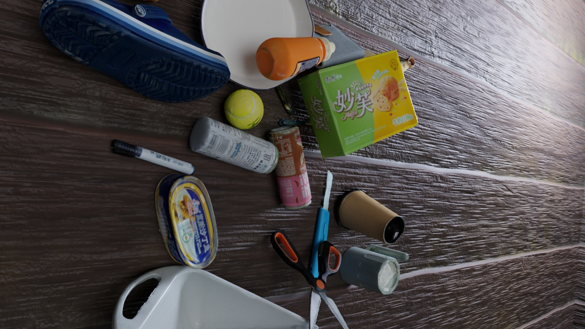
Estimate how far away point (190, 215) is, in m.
0.621
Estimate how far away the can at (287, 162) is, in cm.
77.1
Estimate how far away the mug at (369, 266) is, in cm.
91.9
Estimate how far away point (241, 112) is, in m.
0.660
